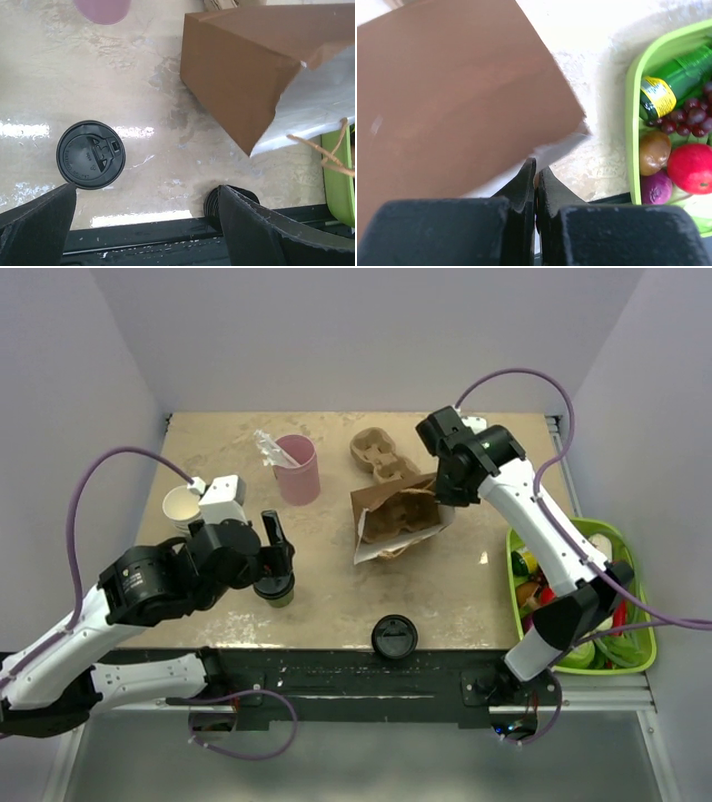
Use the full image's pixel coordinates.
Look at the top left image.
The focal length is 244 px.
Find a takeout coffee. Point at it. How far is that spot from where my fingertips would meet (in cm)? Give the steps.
Where the fingertips would meet: pixel (145, 191), depth ~ 14.8 cm
Takeout coffee: pixel (91, 155), depth ~ 31.0 cm
Ahead = object depth - fingertip depth = 31.0 - 14.8 = 16.2 cm
Right of the fingertips ~ -7.9 cm
Down from the fingertips ~ -1.9 cm
Distance = sqrt(ahead**2 + right**2 + down**2) = sqrt(16.2**2 + (-7.9)**2 + (-1.9)**2) = 18.1 cm
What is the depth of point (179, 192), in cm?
46.6
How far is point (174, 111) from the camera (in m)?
0.476
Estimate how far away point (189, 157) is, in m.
0.478
